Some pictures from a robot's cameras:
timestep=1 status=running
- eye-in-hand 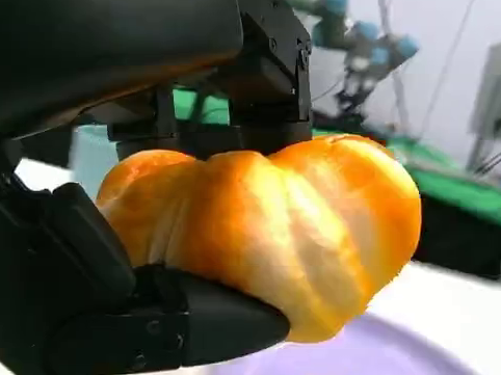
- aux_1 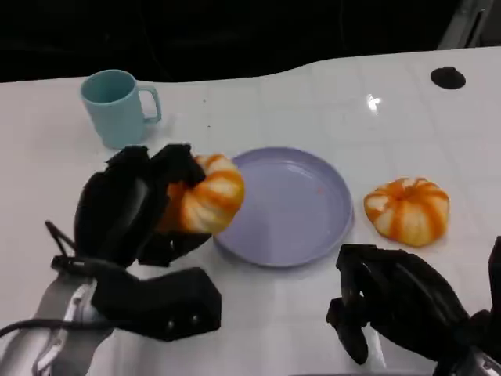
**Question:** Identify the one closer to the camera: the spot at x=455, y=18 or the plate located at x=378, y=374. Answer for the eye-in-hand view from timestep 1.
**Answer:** The plate located at x=378, y=374.

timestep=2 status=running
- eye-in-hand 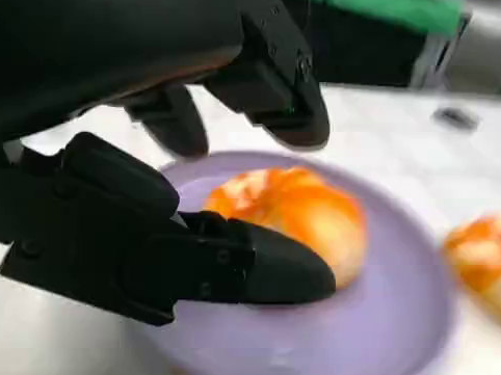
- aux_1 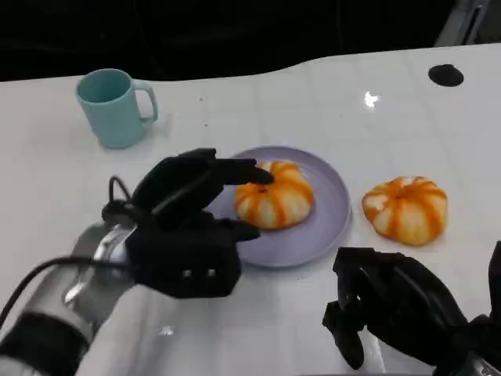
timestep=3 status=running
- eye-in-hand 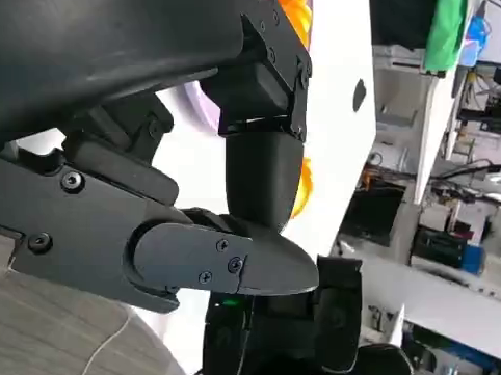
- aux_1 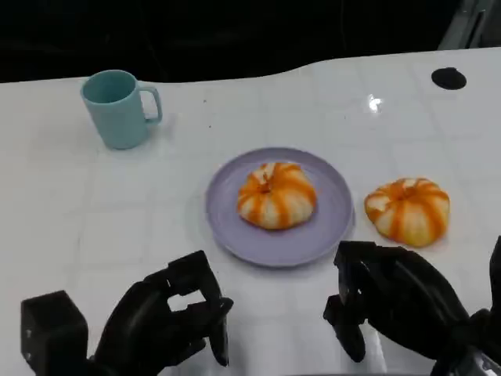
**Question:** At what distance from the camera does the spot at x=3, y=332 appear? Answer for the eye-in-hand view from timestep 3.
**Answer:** About 105.3 cm.

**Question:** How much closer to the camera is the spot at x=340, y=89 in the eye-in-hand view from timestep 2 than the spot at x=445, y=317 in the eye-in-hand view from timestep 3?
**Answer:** 200.6 cm.

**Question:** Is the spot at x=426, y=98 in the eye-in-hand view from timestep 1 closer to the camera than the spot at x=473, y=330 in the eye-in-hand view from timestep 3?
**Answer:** Yes.

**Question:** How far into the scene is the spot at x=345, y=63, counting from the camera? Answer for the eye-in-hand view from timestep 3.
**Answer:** About 60.0 cm.

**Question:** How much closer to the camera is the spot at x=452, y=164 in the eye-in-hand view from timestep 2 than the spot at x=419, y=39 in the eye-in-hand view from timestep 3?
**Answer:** 47.7 cm.

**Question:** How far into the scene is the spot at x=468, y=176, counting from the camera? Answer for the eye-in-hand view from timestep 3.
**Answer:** About 216.2 cm.

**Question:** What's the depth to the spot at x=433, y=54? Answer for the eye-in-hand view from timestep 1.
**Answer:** About 168.9 cm.

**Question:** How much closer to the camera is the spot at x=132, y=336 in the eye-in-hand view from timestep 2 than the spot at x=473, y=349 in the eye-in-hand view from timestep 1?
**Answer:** 17.7 cm.

